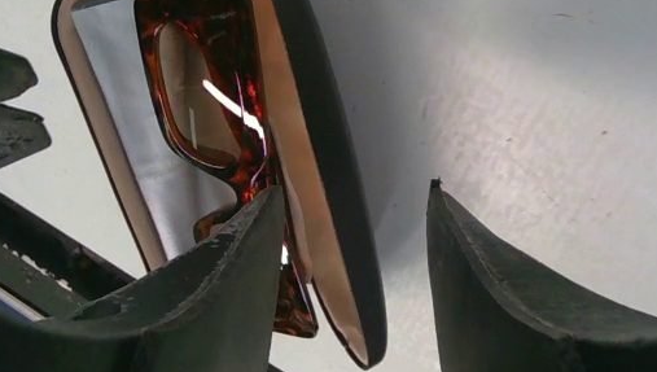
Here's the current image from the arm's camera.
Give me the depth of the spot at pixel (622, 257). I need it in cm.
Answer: 19.4 centimetres
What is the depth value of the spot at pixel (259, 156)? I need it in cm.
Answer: 18.9 centimetres
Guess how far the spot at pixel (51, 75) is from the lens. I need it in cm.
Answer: 27.1 centimetres
